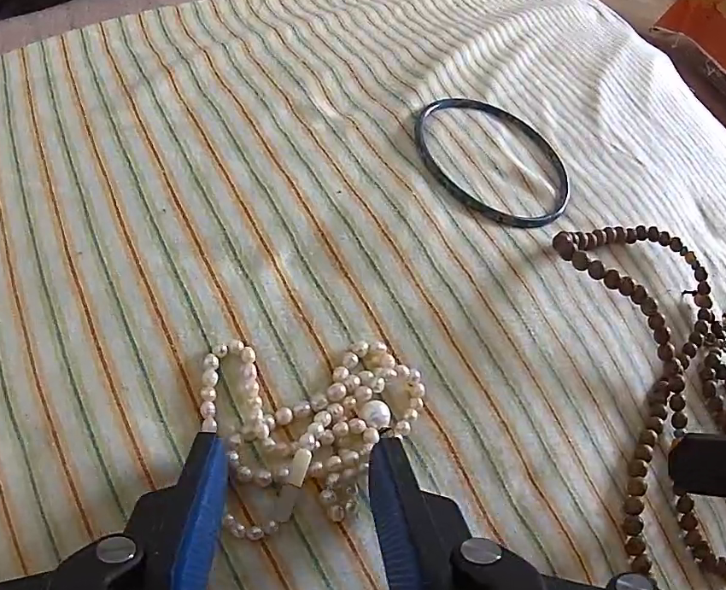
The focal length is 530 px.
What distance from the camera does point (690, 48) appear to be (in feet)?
4.040

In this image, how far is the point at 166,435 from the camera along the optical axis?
120 millimetres

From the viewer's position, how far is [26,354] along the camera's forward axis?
11.9 centimetres

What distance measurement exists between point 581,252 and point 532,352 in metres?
0.053

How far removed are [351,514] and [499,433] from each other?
1.96 inches

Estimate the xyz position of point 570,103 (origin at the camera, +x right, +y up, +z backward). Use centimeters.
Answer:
(11.4, 10.2, -25.6)

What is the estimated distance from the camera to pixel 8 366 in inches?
4.56

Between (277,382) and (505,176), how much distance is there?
0.416ft

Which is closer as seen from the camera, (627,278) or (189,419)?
(189,419)

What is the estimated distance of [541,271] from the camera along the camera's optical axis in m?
0.181

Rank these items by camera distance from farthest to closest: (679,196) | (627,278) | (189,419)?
1. (679,196)
2. (627,278)
3. (189,419)

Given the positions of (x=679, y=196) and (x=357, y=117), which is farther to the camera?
(x=679, y=196)

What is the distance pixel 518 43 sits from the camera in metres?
0.274

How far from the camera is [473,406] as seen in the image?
147 millimetres

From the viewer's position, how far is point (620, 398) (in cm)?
16.4

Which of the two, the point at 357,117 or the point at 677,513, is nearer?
the point at 677,513

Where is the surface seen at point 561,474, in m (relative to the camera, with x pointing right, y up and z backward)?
(0.061, -0.052, -0.143)

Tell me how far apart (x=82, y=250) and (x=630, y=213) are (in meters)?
0.220

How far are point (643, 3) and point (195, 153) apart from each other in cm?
211.9

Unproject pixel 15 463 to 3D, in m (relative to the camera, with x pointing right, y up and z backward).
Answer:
(-0.084, -0.041, -0.104)

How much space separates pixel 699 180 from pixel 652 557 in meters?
0.226

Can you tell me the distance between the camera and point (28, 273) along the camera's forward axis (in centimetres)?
13.1

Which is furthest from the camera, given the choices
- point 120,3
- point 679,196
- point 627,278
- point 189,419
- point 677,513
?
point 679,196
